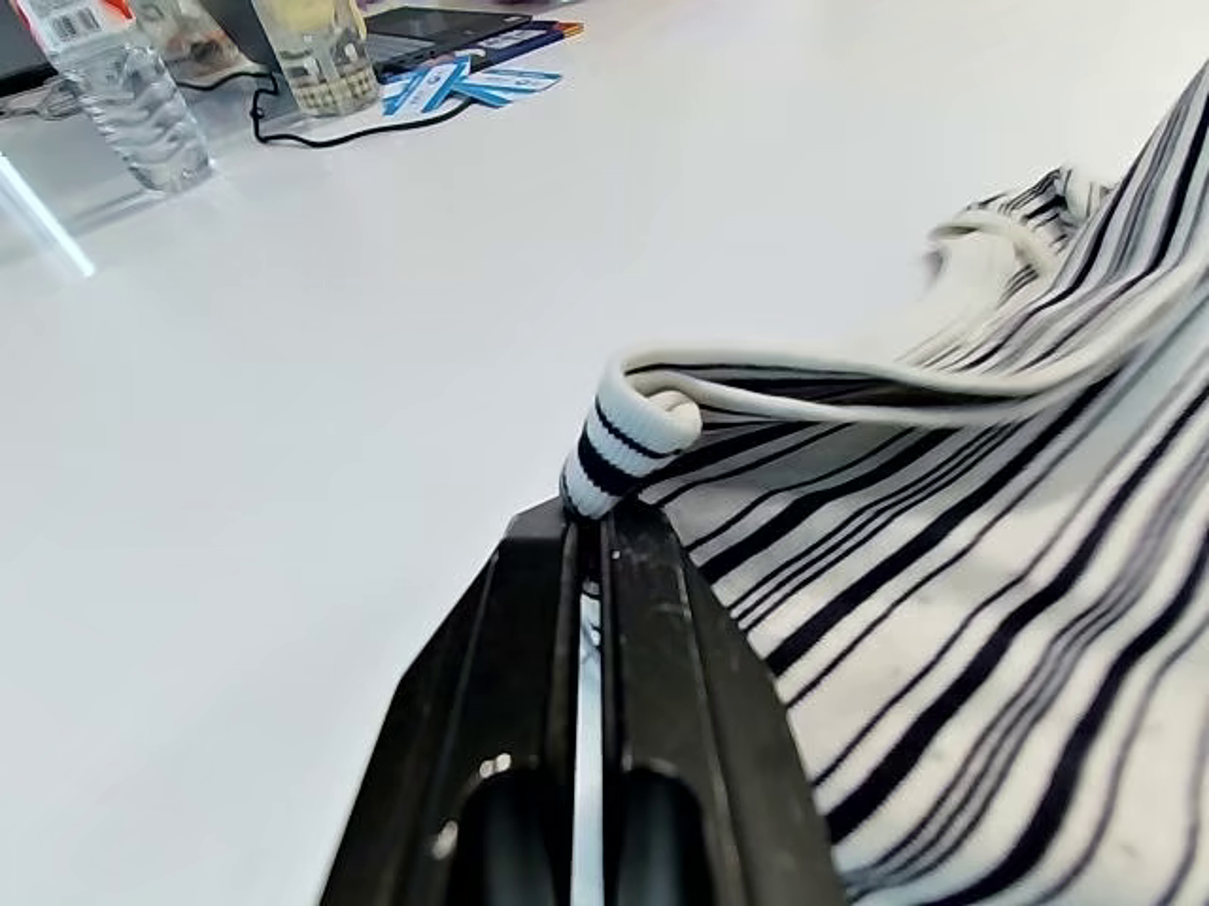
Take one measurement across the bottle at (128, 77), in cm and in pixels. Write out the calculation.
Actual size ≈ 6.2 cm
Edges: (84, 107), (160, 57)
Size in pixels = sqrt((160 - 84)^2 + (107 - 57)^2) = 91 px
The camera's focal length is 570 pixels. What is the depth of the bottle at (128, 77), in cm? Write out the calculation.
Depth = focal length * actual size / size in pixels = 570 * 6.2 / 91 = 38.8 cm
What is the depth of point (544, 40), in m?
0.571
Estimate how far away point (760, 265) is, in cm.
25.3
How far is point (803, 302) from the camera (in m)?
0.231
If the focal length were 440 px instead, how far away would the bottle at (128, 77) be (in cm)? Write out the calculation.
Depth = focal length * actual size / size in pixels = 440 * 6.2 / 91 = 30.0 cm
